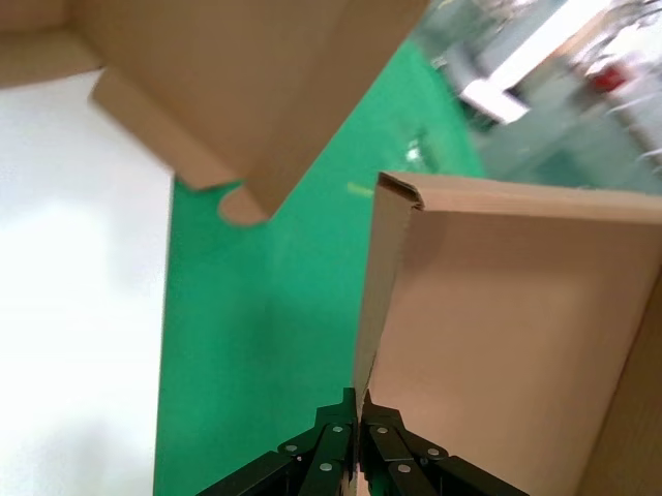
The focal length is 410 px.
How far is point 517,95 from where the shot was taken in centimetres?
295.5

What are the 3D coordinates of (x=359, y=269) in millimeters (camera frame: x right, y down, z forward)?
(31, 22, 479)

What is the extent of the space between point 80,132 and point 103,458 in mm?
270

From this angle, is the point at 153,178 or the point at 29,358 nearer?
the point at 29,358

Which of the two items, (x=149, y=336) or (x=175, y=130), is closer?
(x=149, y=336)

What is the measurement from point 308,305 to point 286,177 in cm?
12.8

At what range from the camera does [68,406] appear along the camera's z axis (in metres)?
0.25

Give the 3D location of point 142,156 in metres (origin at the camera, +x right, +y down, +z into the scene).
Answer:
(-0.181, -0.089, 0.381)

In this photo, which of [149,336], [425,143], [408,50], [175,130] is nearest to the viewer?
[149,336]

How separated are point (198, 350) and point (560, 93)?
5.58 meters

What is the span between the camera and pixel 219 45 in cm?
34.2

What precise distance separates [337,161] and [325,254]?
0.17 metres

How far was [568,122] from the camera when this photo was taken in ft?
14.82

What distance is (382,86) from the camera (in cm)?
77.2

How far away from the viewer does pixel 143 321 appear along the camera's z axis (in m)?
0.31

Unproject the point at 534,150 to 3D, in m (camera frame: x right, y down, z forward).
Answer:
(1.770, -0.885, 3.546)

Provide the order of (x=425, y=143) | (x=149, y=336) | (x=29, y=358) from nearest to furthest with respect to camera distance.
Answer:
(x=29, y=358)
(x=149, y=336)
(x=425, y=143)

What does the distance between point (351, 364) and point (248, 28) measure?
0.31 metres

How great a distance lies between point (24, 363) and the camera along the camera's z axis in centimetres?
25.1

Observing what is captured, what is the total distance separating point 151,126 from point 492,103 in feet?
9.67

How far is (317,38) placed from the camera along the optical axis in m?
0.31

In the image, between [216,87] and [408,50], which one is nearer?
[216,87]

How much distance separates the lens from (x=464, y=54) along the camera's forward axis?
2.75 m
